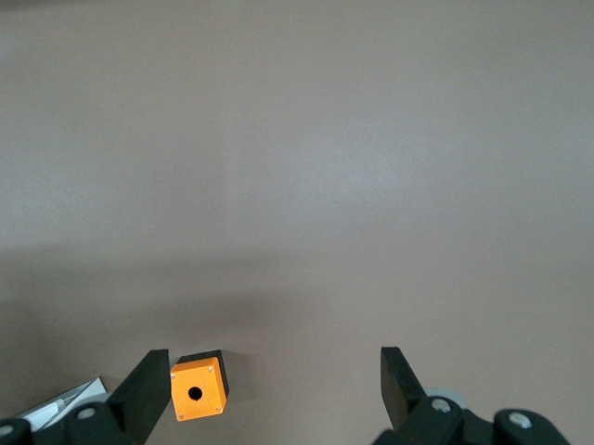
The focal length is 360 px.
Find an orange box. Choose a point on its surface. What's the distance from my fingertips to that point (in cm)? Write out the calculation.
Where the fingertips would meet: at (275, 354), depth ≈ 16.4 cm
Orange box: at (199, 377), depth ≈ 54.6 cm
Forward = object depth − fingertip depth = 54.6 − 16.4 = 38.2 cm
Right of the fingertips ≈ -14.2 cm
Down from the fingertips ≈ 17.6 cm
Straight-line distance = √(forward² + right² + down²) = √(38.2² + (-14.2)² + 17.6²) = 44.4 cm
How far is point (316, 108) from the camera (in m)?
0.59
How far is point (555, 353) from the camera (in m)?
0.62
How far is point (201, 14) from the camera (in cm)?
57.4
